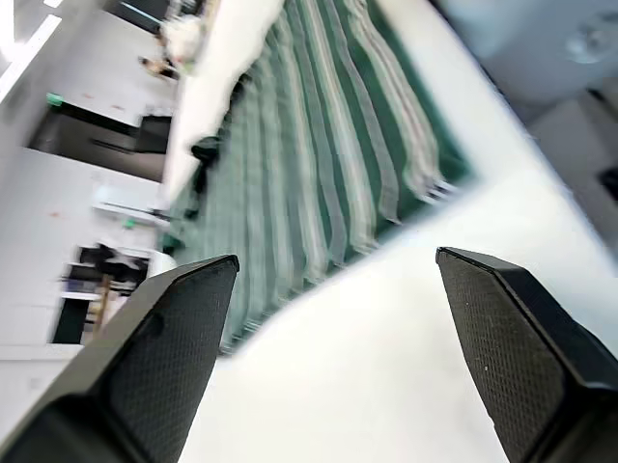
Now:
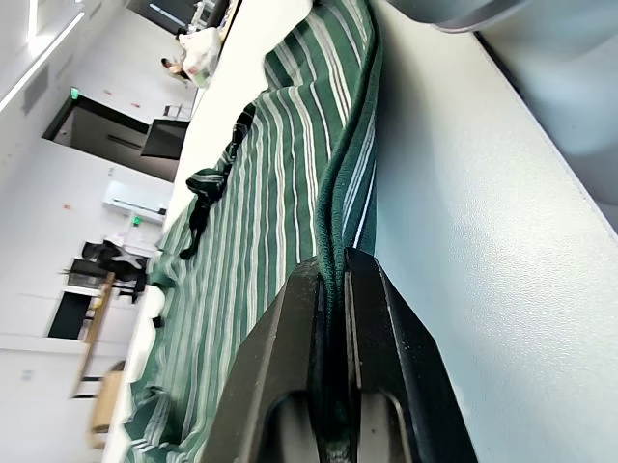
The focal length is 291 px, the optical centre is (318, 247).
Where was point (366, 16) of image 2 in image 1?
out of view
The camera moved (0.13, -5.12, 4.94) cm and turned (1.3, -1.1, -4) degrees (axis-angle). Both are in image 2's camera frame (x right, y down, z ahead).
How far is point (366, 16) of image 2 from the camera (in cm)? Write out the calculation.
Match in image 1: out of view, so can't triangulate
Estimated depth: about 17.8 cm
